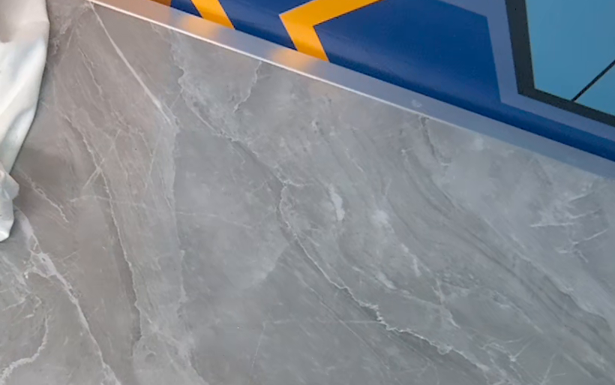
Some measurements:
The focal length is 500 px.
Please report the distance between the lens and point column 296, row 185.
35.8 cm
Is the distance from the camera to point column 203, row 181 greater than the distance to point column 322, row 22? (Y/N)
N
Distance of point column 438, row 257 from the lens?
36.7 cm
